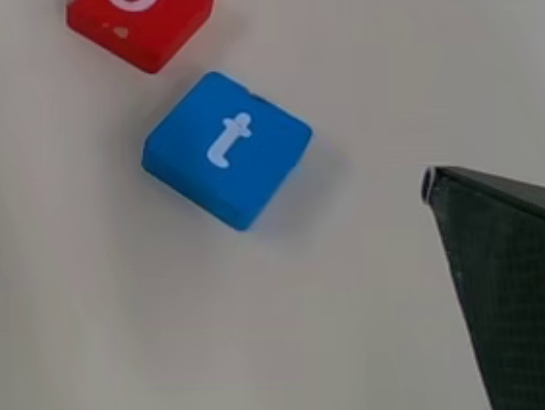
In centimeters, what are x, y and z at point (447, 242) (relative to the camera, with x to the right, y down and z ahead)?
(2.3, 0.5, 10.8)

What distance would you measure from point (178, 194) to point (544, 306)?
0.398 feet

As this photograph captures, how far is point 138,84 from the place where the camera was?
0.691 ft

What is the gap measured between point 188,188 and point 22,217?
0.139 feet

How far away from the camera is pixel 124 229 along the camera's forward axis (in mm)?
186

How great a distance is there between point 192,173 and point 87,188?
0.027 meters

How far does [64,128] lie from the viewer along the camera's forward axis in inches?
7.82

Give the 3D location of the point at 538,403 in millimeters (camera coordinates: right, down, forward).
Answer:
(26, 20, 86)

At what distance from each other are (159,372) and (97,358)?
1.4 centimetres

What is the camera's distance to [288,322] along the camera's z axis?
0.178 meters

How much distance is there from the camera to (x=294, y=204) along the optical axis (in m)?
0.197

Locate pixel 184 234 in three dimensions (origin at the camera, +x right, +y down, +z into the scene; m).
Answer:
(-0.022, 0.007, 0.187)

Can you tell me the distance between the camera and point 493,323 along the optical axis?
0.095m

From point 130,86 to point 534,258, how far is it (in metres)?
0.146

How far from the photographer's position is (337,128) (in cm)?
21.2

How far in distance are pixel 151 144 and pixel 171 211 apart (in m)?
0.019

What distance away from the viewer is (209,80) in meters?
0.211

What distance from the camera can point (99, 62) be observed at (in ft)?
0.700
